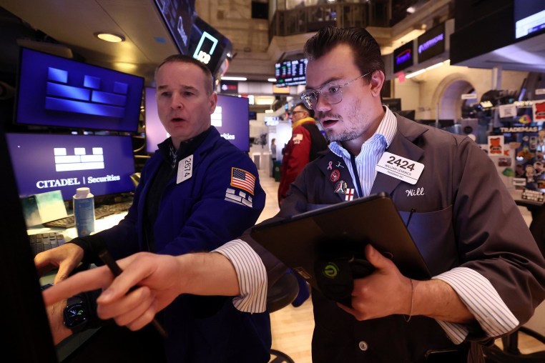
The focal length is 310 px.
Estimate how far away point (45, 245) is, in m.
1.313
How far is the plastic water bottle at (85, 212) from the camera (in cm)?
155.8
